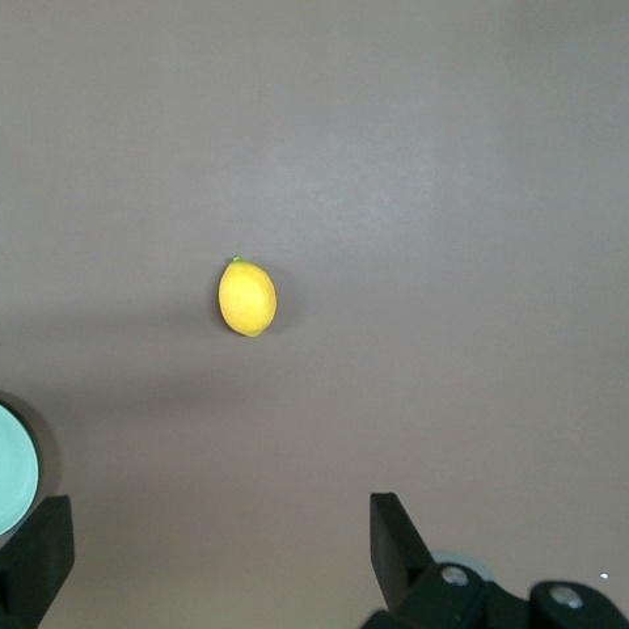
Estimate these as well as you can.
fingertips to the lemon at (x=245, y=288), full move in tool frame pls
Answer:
0.3 centimeters right, 4.4 centimeters up, 40.0 centimeters forward
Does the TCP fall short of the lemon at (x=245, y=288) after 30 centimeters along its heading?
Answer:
Yes
